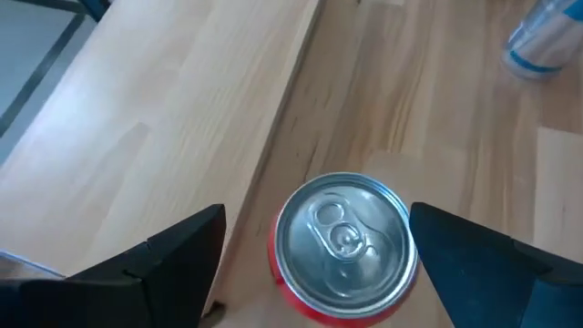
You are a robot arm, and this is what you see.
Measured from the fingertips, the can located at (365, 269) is 2.5 cm away.
